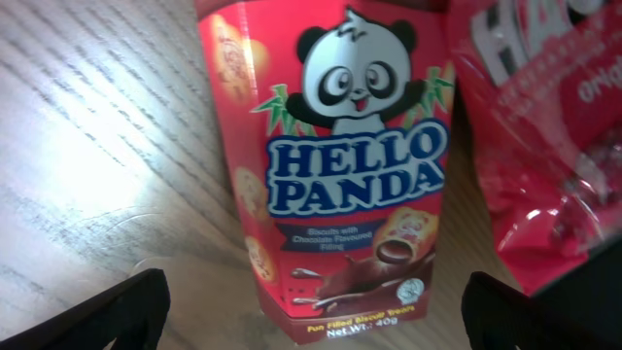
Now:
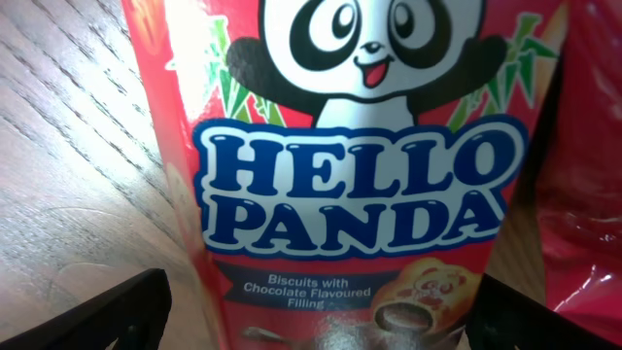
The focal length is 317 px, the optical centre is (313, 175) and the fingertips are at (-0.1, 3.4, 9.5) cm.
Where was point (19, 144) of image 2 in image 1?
[115, 170]
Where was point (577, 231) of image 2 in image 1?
[504, 190]
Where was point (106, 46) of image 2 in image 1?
[178, 97]
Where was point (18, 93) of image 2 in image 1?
[118, 134]
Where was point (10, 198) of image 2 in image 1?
[103, 211]
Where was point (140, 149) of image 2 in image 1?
[199, 165]
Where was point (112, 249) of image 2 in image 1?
[175, 244]
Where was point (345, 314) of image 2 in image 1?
[356, 252]
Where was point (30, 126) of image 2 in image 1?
[123, 157]
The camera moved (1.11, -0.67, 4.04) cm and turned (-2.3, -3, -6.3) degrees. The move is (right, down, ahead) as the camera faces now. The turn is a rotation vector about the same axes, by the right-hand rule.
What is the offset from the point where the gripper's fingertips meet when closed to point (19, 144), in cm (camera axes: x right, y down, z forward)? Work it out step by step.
In image 1: (115, 170)
Lens distortion: small
Without the rotation = (115, 170) rotated by (2.3, 3, 6.3) degrees = (139, 137)
Shift in x = 139 - 19 = 120 px
Pixels from centre = 139 - 313 = -174 px
Depth = (focal length * move right - pixels from centre * move ahead) / shift = (317 * 1.11 - (-174) * 4.04) / 120 = (351.87 - (-702.96)) / 120 = 1054.83 / 120 = 8.8 cm
Right of the camera = (x - centre x) * depth / focal length = (19 - 313) * 8.8 / 317 = -8.2 cm
Down from the camera = (y - centre y) * depth / focal length = (144 - 175) * 8.8 / 317 = -0.9 cm
From the fingertips = (right, down, depth) - fingertips = (-8.2, -0.9, 8.8) - (-0.1, 3.4, 9.5) = (-8.1, -4.3, -0.7) cm
Would closing now pinch that exact spot? no
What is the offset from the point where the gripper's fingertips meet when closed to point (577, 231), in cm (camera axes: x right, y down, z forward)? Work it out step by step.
In image 1: (504, 190)
Lens distortion: small
Without the rotation = (504, 190) rotated by (2.3, 3, 6.3) degrees = (525, 200)
Shift in x = 525 - 577 = -52 px
Pixels from centre = 525 - 313 = 212 px
Depth = (focal length * move right - pixels from centre * move ahead) / shift = (317 * 1.11 - 212 * 4.04) / (-52) = (351.87 - 856.48) / (-52) = -504.61 / (-52) = 9.7 cm
Right of the camera: about 8.2 cm
Down from the camera: about 1.8 cm
From the fingertips = (right, down, depth) - fingertips = (8.2, 1.8, 9.7) - (-0.1, 3.4, 9.5) = (8.3, -1.6, 0.2) cm
Would closing now pinch that exact spot? no
